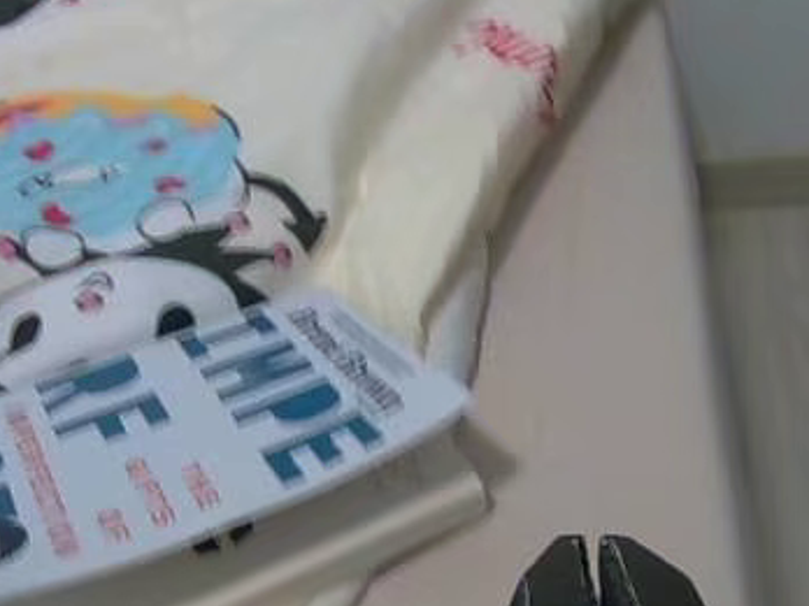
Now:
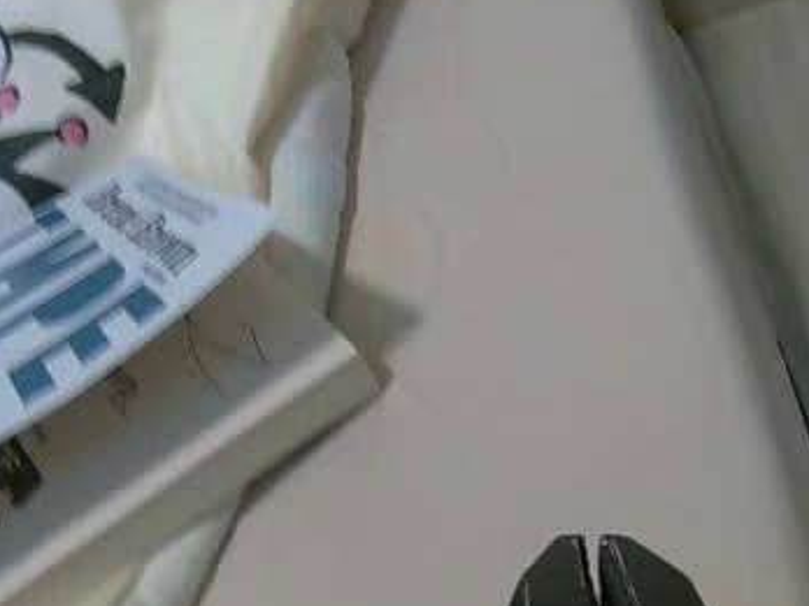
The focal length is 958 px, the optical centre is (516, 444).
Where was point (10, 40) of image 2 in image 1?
[250, 181]
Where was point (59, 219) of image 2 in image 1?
[269, 327]
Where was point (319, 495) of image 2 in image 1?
[433, 580]
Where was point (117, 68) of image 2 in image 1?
[322, 218]
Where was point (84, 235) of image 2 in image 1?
[297, 351]
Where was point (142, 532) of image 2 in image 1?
[317, 581]
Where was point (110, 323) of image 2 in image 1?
[340, 439]
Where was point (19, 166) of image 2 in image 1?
[239, 274]
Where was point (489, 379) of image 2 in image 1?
[562, 526]
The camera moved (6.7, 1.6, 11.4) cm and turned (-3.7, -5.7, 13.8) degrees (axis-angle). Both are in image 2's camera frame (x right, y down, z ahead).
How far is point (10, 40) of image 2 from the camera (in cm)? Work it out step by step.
In image 1: (250, 181)
Lens distortion: small
With the camera's turn undone = (250, 181) rotated by (3.7, 5.7, -13.8) degrees = (284, 181)
Disparity in x = 284 − 10 = 274 px
Pixels from centre = 284 − 516 = -232 px
Depth = (focal length × move right − pixels from centre × move ahead) ÷ disparity = (958 × 6.7 − (-232) × 11.4) ÷ 274 = (6418.6 − (-2644.8)) ÷ 274 = 9063.4 ÷ 274 = 33.1 cm
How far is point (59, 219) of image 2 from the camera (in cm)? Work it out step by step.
In image 1: (269, 327)
Lens distortion: small
With the camera's turn undone = (269, 327) rotated by (3.7, 5.7, -13.8) degrees = (338, 318)
Disparity in x = 338 − 59 = 279 px
Pixels from centre = 338 − 516 = -178 px
Depth = (focal length × move right − pixels from centre × move ahead) ÷ disparity = (958 × 6.7 − (-178) × 11.4) ÷ 279 = (6418.6 − (-2029.2)) ÷ 279 = 8447.8 ÷ 279 = 30.3 cm
